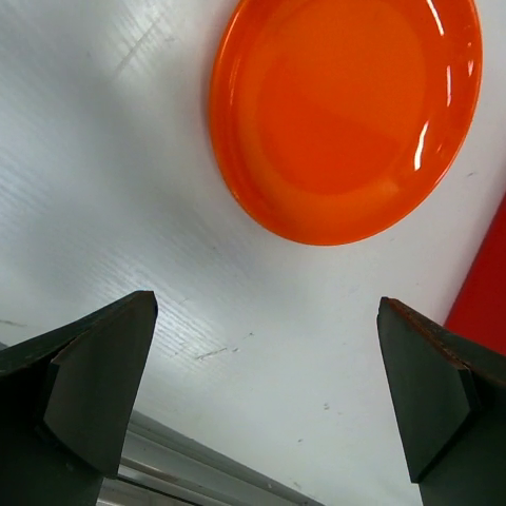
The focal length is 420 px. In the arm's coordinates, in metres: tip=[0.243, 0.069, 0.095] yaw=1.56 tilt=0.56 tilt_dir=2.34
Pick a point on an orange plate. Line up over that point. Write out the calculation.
Orange plate: at (345, 99)
Spot straight below the gripper: (205, 217)
Offset right in the image ≈ 0.076 m
Offset up in the image ≈ 0.056 m
Image right, in the arm's axes = (cos(yaw), sin(yaw)) = (cos(1.56), sin(1.56)) = (0.011, 1.000)
Image up, in the arm's axes = (-sin(yaw), cos(yaw)) = (-1.000, 0.011)
Move = offset right × image right + offset up × image up = 0.076 × (0.011, 1.000) + 0.056 × (-1.000, 0.011) = (-0.055, 0.077) m
Goal = tip + move = (0.243, 0.069) + (-0.055, 0.077) = (0.188, 0.146) m
Length of the move = √((-0.055)² + 0.077²) = 0.095 m
Lined up to begin with (within 0.02 m)? 0.095 ≥ 0.02, so no
